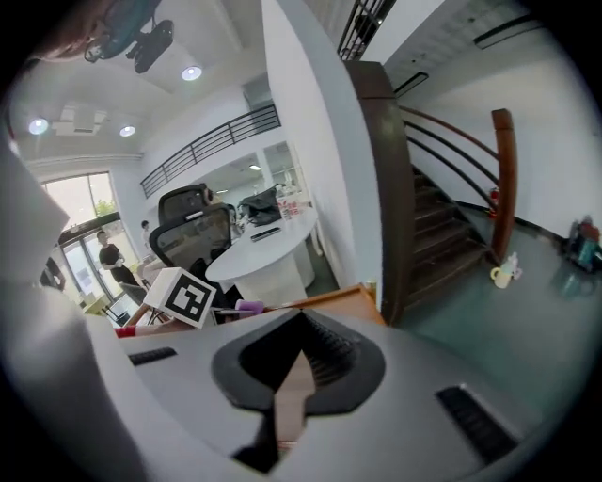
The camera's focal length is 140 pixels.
depth reading for point [323, 181] (millimetres): 668
point [299, 223] distance from lens (millimetres): 677
camera-to-point [246, 119] distance (millimetres): 3364
depth of point [415, 261] (millimetres): 948
closer one (point [208, 299], point [380, 232]): point [208, 299]
range to point [405, 152] (millimetres): 341
distance from point [380, 232] to point [246, 119] (millimetres): 4959
